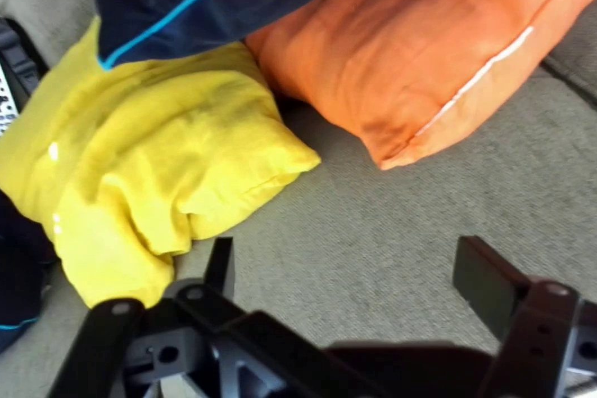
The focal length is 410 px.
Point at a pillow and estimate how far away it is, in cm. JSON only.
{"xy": [148, 149], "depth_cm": 44.5}
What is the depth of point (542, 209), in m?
0.371
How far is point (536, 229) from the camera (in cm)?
36.6
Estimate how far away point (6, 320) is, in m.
0.532
